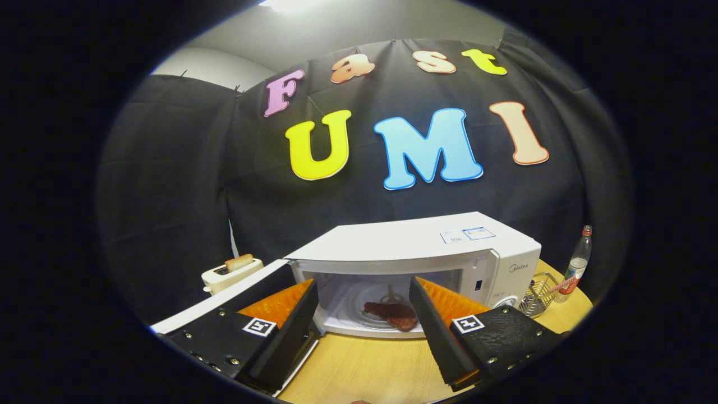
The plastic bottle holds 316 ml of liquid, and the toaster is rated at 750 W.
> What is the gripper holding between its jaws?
The gripper isn't holding anything; its jaws are open.
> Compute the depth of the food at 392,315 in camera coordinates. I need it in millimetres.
306
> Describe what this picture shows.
An open gripper faces an open white microwave with a reddish-brown item inside, on a wooden table with a toaster and a bottle, in front of a black curtain with colourful letters spelling "Fast UMI".
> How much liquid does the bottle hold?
The bottle holds 316 ml of liquid.
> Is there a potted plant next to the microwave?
No, there isn't.
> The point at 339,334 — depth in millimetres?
321
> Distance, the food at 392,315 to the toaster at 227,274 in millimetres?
446
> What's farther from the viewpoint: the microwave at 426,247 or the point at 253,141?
point at 253,141
